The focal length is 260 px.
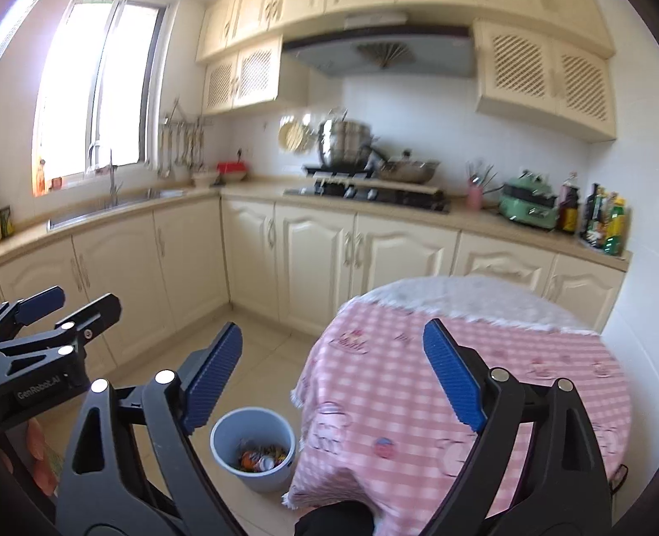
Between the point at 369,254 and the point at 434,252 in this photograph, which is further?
the point at 369,254

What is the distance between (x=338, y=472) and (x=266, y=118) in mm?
2022

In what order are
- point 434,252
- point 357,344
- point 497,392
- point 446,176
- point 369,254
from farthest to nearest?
point 446,176 > point 369,254 > point 434,252 > point 357,344 > point 497,392

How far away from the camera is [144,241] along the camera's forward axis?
0.969 m

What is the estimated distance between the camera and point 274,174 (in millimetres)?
1797

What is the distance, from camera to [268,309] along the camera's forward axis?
4.749 feet

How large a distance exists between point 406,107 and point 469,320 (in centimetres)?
130.5

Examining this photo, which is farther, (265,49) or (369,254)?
(265,49)

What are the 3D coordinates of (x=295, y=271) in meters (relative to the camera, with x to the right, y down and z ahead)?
(-0.165, 0.018, 1.253)

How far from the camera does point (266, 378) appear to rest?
1138mm

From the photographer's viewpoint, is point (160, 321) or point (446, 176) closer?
point (160, 321)

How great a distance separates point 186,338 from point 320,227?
3.329 ft

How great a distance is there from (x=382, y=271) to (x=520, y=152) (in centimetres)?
102.4

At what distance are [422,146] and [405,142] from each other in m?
0.101

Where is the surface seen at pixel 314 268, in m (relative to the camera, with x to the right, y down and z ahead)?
(-0.069, 0.000, 1.187)

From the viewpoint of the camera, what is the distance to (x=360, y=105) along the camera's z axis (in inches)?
52.77

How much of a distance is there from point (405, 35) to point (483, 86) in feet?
1.325

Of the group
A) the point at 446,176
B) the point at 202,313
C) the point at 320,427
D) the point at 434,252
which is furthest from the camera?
the point at 202,313

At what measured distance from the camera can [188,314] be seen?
1.305 meters

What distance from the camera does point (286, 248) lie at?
1228mm

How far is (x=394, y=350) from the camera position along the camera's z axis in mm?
352

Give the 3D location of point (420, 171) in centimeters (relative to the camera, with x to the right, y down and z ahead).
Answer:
(39.6, -42.0, 102.7)

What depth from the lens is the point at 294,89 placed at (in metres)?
1.345
